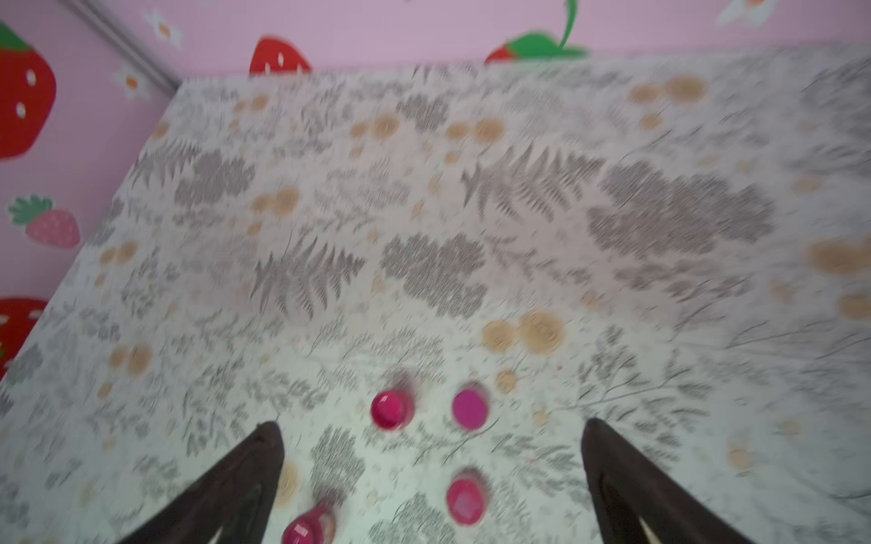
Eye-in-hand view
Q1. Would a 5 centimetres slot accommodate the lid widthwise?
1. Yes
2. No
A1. 1

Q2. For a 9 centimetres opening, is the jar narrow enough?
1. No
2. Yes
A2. 2

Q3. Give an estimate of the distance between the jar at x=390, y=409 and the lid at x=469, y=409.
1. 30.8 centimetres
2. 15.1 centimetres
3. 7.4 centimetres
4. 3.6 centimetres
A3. 3

